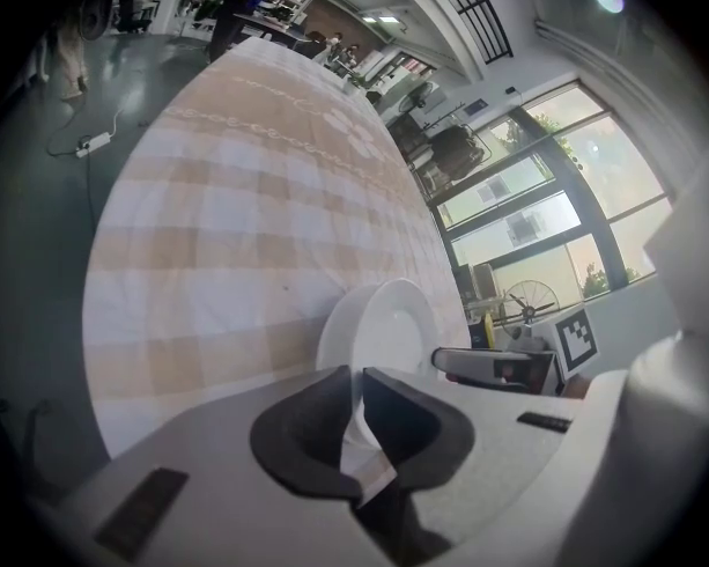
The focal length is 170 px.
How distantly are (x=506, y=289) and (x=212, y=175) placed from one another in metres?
3.332

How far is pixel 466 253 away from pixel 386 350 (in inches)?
131.26

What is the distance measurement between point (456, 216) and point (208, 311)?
12.119 ft

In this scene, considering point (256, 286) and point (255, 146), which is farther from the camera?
point (255, 146)

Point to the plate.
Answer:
(388,328)

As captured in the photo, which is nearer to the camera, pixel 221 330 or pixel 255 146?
pixel 221 330

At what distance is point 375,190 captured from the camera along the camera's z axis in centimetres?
27.5

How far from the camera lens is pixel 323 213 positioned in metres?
0.174

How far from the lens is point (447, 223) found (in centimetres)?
303.6

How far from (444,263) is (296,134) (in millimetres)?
418

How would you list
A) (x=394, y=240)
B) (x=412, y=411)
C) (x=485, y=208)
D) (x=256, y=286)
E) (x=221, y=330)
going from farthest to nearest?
(x=485, y=208), (x=394, y=240), (x=256, y=286), (x=221, y=330), (x=412, y=411)

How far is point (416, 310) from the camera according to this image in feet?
0.548

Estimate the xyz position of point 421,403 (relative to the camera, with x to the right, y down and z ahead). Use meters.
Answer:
(0.029, 0.053, 0.065)

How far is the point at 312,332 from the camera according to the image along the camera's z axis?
0.127 meters

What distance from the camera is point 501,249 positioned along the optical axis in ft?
7.655

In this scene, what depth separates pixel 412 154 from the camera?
3156 mm

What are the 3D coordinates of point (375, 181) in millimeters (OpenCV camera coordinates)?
(38, -187, 289)

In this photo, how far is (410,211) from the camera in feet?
1.176
